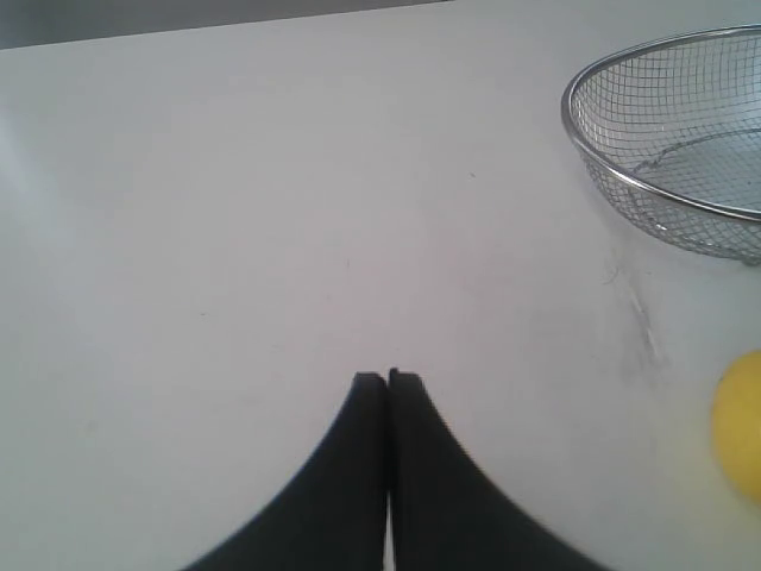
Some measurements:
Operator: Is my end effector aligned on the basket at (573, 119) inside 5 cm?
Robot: no
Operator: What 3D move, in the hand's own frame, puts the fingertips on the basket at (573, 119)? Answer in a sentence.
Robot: The hand-frame displacement from the fingertips to the basket at (573, 119) is 11.6 cm to the right, 2.6 cm up and 26.1 cm forward.
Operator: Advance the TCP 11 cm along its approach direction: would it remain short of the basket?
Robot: yes
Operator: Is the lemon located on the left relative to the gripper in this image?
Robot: no
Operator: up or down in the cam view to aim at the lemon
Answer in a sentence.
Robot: Per the wrist feed, pointing the jaws at the lemon needs a move down.
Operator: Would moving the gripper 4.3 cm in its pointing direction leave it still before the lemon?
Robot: yes
